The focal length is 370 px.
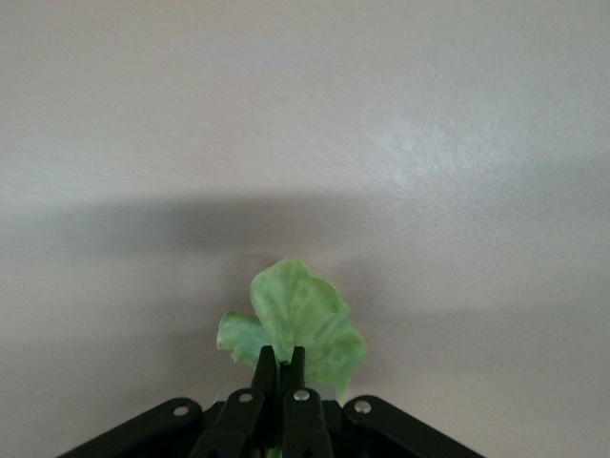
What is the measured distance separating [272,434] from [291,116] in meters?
0.141

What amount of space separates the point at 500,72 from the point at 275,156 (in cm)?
11.8

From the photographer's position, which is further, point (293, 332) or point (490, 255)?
point (490, 255)

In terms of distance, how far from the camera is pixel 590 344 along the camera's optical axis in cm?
19.0

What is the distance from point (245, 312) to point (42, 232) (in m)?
0.119

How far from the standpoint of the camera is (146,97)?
18.9 centimetres

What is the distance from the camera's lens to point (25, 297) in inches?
8.01

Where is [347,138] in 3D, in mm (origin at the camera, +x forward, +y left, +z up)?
(186, -20, 46)

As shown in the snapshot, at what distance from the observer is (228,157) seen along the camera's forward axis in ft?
0.622

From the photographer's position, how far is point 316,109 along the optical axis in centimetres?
18.5

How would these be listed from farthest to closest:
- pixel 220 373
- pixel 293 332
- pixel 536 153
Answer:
pixel 220 373
pixel 536 153
pixel 293 332

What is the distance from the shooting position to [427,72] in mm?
180

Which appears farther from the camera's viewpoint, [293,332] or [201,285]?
[201,285]

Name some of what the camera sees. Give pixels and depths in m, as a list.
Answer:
- lettuce (296, 325): 0.164 m

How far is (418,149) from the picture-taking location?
0.184 metres

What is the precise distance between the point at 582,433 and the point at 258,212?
0.208m

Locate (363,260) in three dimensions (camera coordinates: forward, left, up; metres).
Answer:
(0.191, -0.029, -0.016)

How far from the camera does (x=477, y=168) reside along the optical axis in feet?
0.603
